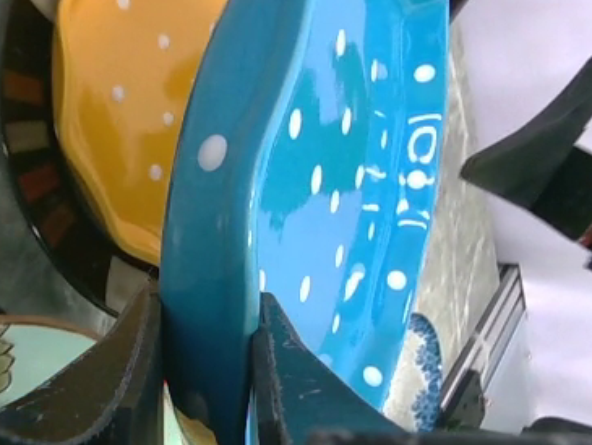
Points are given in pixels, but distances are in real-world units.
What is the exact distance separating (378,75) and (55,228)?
0.142 metres

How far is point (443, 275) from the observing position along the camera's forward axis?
67.8cm

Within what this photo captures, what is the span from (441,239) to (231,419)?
58.0cm

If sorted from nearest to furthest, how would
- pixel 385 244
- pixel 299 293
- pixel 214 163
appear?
pixel 214 163
pixel 299 293
pixel 385 244

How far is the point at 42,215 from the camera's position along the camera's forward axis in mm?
249

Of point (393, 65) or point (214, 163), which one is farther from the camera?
point (393, 65)

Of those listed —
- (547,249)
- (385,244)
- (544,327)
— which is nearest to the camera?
(385,244)

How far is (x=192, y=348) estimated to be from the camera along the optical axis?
0.117 m

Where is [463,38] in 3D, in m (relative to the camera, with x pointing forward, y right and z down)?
(0.730, 0.187, -0.207)

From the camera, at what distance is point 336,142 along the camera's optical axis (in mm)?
215

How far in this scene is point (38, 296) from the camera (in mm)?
290

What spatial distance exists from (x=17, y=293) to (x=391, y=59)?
19.2 cm

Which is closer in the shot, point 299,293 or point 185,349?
point 185,349

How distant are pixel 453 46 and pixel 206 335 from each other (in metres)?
0.632

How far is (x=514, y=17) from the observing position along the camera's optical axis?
71.3 cm

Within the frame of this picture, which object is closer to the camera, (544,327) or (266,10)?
(266,10)

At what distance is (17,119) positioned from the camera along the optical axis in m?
0.239

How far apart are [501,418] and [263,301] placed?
2.586 feet

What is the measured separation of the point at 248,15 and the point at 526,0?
2.155 feet

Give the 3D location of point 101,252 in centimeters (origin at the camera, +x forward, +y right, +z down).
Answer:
(28.0, -8.8, 1.4)

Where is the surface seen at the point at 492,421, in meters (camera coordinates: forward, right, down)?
(0.804, 0.242, 0.247)

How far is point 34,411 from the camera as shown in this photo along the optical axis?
0.074m

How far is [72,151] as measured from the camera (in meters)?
0.247
